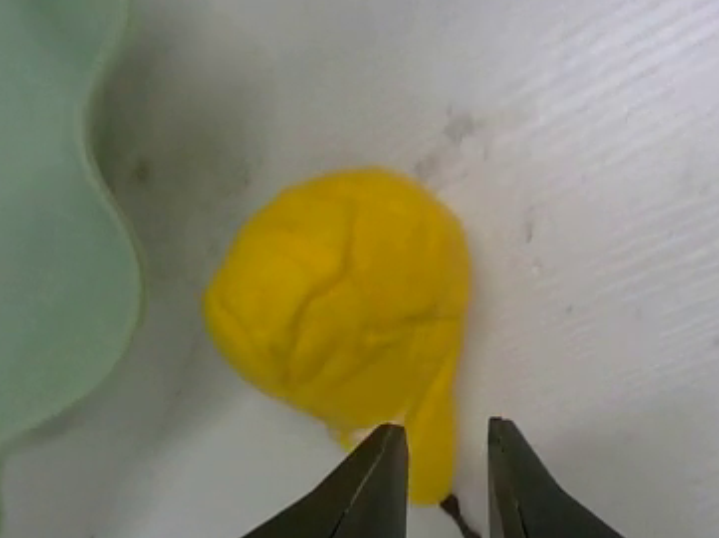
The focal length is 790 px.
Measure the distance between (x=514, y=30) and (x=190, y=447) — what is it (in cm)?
15.5

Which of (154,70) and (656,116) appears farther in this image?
(154,70)

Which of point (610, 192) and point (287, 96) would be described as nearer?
point (610, 192)

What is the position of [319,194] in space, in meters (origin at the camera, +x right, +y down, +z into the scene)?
(-0.008, -0.016, 0.180)

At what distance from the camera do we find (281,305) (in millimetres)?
167

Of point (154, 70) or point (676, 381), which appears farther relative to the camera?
point (154, 70)

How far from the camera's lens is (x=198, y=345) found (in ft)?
0.802

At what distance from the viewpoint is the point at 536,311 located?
21.3 centimetres

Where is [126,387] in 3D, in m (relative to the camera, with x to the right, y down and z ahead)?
(-0.071, 0.037, 0.252)

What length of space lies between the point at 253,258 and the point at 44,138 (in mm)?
112

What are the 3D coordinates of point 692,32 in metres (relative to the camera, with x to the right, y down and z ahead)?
(0.087, -0.062, 0.200)

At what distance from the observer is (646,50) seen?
0.204m

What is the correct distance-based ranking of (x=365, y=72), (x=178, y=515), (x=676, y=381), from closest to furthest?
(x=676, y=381) → (x=365, y=72) → (x=178, y=515)

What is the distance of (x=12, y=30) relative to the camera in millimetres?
253

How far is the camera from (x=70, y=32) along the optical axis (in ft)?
0.755

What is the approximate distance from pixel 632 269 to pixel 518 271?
3.1cm

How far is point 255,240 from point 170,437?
0.099 metres

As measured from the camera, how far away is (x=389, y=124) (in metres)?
0.225

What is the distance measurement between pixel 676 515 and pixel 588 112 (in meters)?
0.113

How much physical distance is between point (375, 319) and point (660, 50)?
0.107 m

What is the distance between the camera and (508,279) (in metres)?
0.215

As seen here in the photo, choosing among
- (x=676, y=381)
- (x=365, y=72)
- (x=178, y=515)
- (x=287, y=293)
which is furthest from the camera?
(x=178, y=515)

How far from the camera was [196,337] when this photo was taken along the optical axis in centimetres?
24.5
